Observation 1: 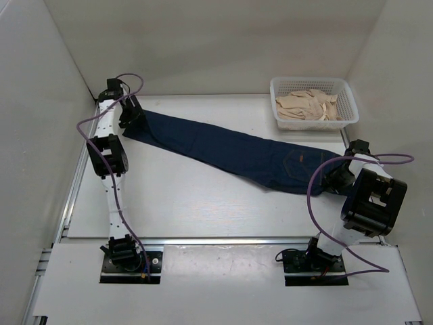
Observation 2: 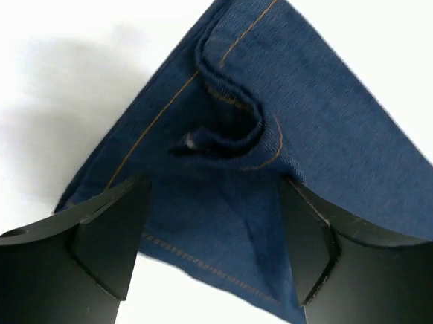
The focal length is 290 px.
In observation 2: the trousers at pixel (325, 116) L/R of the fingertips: right
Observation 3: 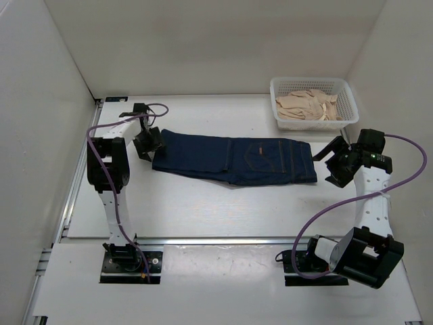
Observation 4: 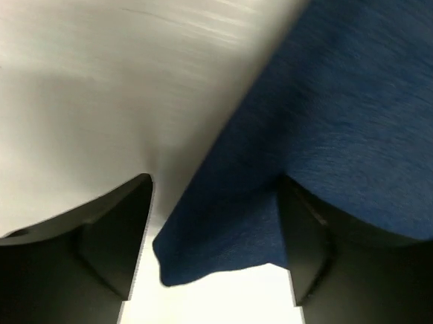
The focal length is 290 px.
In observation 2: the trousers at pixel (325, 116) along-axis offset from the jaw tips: 2 in
